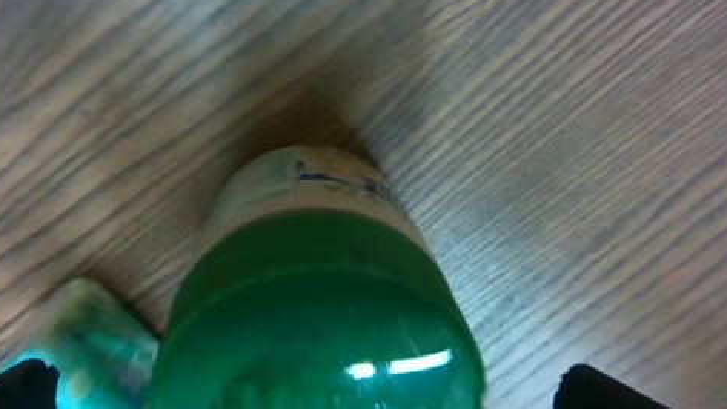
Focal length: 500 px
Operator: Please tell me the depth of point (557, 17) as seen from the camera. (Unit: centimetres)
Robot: 16.0 centimetres
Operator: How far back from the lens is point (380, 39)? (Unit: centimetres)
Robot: 15.5 centimetres
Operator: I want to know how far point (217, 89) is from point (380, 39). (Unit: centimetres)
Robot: 5.3 centimetres
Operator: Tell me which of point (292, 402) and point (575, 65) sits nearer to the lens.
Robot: Point (292, 402)
